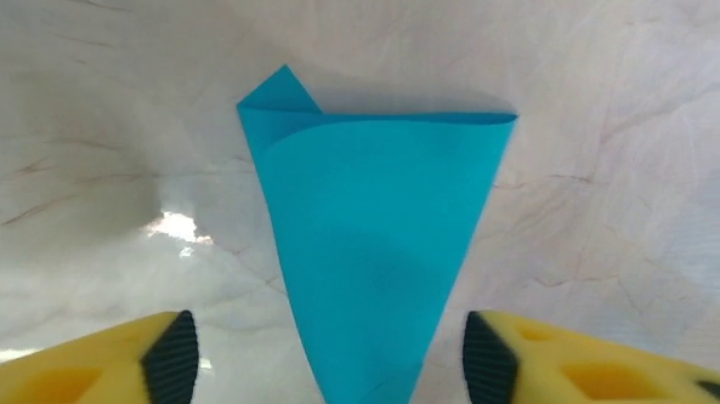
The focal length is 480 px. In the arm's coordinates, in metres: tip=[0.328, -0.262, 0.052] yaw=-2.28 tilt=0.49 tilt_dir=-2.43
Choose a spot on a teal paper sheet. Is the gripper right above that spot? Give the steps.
Teal paper sheet: at (375, 197)
Going straight down, the gripper lands at: (263, 236)
Gap right in the image ≈ 0.029 m
Gap up in the image ≈ 0.006 m
Image right, in the arm's axes = (cos(yaw), sin(yaw)) = (cos(-2.28), sin(-2.28)) = (-0.651, -0.759)
Image up, in the arm's axes = (-sin(yaw), cos(yaw)) = (0.759, -0.651)
Move = gap right × image right + gap up × image up = 0.029 × (-0.651, -0.759) + 0.006 × (0.759, -0.651) = (-0.014, -0.026) m
Goal = tip + move = (0.328, -0.262) + (-0.014, -0.026) = (0.314, -0.288) m
Length of the move = √((-0.014)² + (-0.026)²) = 0.030 m
Lined up (within 0.02 m)? 0.030 ≥ 0.02, so no
